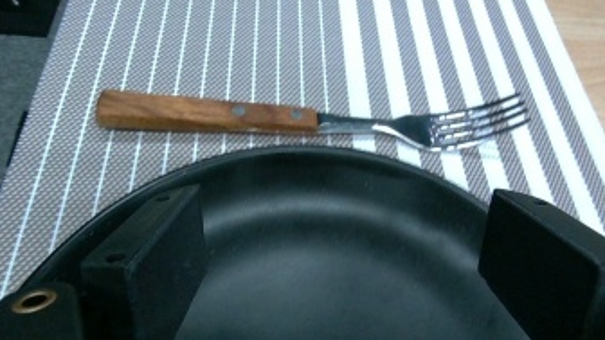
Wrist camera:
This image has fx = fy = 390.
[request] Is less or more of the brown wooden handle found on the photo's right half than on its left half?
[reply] Less.
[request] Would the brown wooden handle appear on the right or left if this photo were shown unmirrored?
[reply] Left.
